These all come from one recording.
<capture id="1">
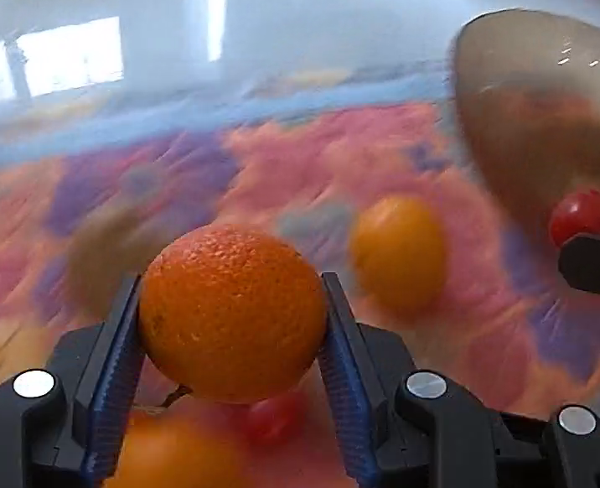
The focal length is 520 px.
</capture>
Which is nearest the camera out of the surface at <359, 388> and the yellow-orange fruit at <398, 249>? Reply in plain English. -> It's the surface at <359, 388>.
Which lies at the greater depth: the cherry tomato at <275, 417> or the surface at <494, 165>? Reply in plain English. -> The surface at <494, 165> lies farther out.
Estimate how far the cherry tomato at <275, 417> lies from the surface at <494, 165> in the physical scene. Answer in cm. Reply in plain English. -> ~22.9 cm
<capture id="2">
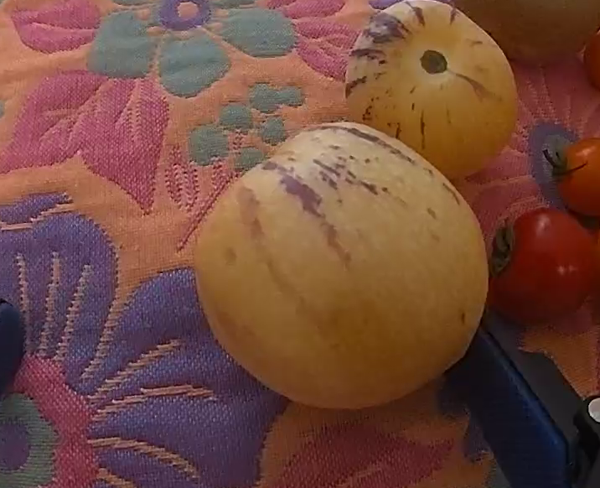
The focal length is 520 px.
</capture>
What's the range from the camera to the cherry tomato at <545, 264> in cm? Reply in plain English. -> Somewhere near 10.7 cm.
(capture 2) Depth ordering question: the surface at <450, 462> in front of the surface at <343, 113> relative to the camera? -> Yes
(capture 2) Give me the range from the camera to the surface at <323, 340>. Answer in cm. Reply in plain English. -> It's 7.8 cm away.
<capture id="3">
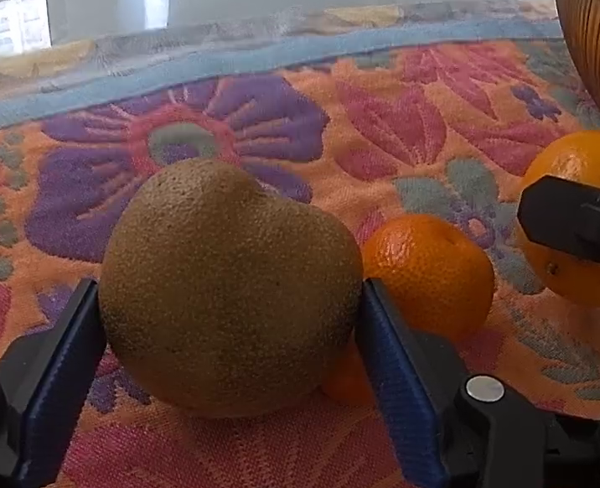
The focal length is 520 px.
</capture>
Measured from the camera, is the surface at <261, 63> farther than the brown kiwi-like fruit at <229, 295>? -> Yes
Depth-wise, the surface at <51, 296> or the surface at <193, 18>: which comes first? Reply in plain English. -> The surface at <51, 296> is nearer.
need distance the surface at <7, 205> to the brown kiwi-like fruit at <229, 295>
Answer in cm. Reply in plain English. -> Looks like 9.9 cm.
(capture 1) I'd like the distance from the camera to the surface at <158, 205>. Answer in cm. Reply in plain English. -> Approximately 28.5 cm.
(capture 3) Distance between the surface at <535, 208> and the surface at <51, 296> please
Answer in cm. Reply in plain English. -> Straight line: 13.9 cm.
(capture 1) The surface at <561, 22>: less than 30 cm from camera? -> No
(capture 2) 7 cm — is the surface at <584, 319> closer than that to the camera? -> No
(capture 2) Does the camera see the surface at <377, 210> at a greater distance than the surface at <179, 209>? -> No
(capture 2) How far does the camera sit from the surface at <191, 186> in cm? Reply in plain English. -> Roughly 12.8 cm from the viewpoint.
